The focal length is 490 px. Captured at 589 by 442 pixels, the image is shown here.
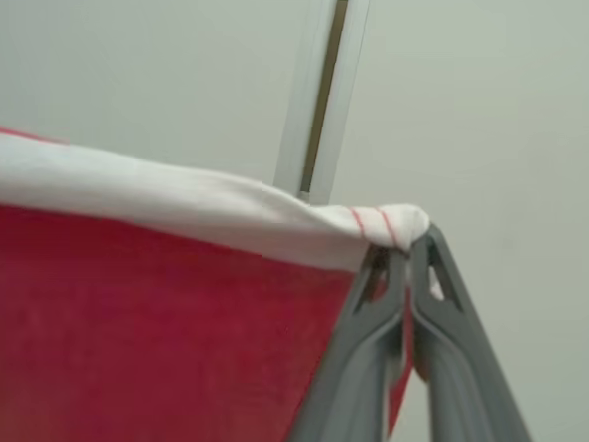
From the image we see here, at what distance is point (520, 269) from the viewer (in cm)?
63.1

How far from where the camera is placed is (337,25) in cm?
70.8

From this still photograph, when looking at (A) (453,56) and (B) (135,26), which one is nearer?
(A) (453,56)

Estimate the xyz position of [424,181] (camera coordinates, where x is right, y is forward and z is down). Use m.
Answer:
(0.180, 0.665, -0.054)

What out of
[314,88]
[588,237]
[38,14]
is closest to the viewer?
[588,237]

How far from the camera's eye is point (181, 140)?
751 mm

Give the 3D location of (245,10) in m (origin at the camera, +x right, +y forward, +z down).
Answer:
(-0.069, 0.729, -0.305)

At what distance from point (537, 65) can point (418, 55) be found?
0.166 metres

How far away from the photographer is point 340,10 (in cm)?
70.6

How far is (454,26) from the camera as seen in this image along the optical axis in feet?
2.149

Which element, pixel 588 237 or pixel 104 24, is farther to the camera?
pixel 104 24

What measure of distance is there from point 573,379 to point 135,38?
0.785m

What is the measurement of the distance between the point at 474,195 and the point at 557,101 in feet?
0.567

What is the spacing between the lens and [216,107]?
0.739m

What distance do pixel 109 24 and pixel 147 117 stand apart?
154mm

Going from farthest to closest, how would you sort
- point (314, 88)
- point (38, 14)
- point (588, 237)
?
1. point (38, 14)
2. point (314, 88)
3. point (588, 237)

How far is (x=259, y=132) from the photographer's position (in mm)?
723

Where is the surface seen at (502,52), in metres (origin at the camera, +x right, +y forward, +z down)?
(0.287, 0.638, -0.234)

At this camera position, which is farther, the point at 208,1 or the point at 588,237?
the point at 208,1

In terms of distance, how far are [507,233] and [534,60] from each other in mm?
243

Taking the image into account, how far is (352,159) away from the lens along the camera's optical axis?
691mm

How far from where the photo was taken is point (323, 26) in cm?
70.1

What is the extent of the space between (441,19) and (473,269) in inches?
13.92
